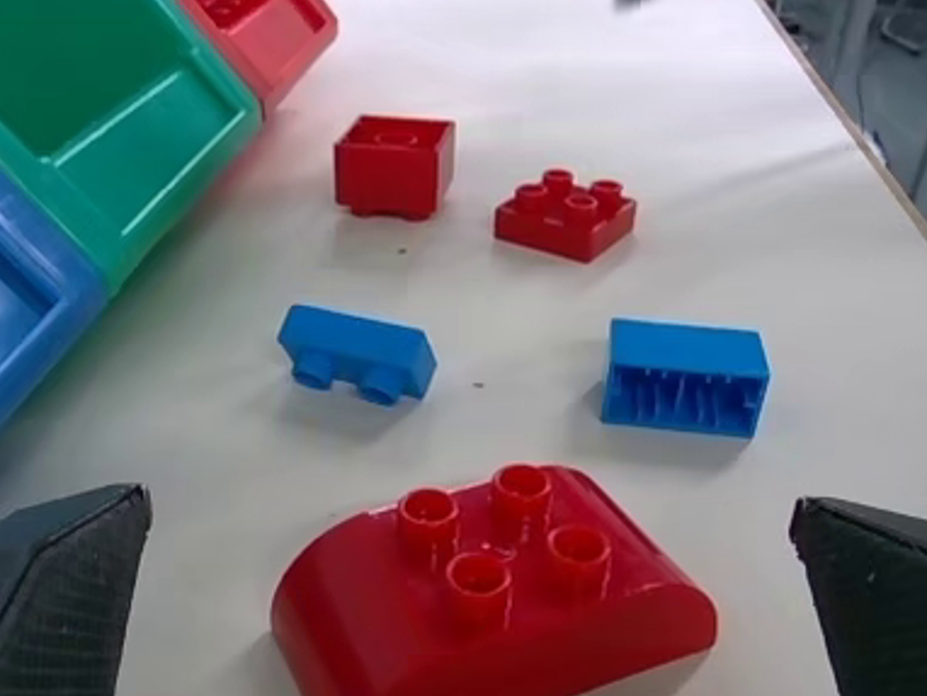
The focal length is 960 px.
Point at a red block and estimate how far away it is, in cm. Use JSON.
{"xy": [442, 617], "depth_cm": 13.6}
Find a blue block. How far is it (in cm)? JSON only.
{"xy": [680, 377], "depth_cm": 20.1}
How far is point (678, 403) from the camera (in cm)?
20.4
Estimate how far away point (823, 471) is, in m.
0.19
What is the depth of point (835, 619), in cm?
9.6
